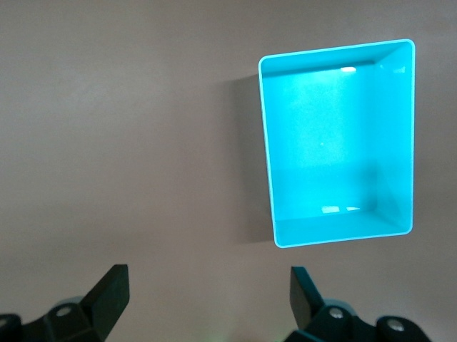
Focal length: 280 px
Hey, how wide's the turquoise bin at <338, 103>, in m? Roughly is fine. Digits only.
0.25
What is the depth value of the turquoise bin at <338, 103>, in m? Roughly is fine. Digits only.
0.53
